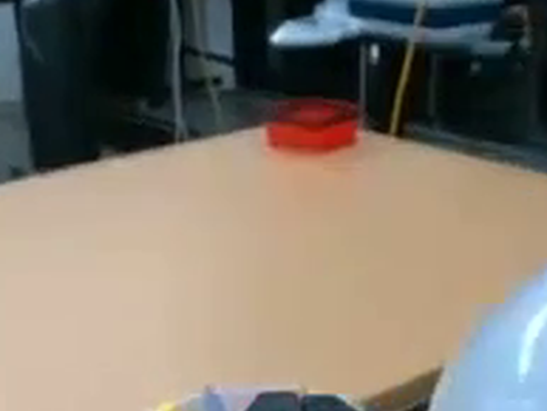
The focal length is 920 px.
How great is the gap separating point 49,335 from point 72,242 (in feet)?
0.813

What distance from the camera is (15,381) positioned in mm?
717

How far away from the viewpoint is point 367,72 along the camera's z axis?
269.9cm

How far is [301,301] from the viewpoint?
34.14 inches

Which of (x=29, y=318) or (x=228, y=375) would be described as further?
(x=29, y=318)

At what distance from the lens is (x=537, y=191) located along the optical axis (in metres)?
1.221

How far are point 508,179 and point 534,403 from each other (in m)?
1.201

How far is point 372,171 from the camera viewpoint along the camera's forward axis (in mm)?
1319

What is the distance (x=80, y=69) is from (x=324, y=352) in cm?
122.9

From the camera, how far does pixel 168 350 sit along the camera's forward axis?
77.4 cm

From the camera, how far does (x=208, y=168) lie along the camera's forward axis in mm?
1348

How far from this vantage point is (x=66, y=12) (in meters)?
1.846

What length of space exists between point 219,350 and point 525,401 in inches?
26.80

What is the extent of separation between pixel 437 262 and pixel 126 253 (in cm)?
33.3

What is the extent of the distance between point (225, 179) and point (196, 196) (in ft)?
0.280

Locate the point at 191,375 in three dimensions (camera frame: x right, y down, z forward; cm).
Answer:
(-6.7, 13.7, 72.9)

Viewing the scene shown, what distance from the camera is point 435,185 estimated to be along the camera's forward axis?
4.112 feet

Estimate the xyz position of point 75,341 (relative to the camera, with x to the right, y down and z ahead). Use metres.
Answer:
(-0.174, 0.119, 0.786)

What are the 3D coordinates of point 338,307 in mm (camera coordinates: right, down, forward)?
(59, 96, 860)
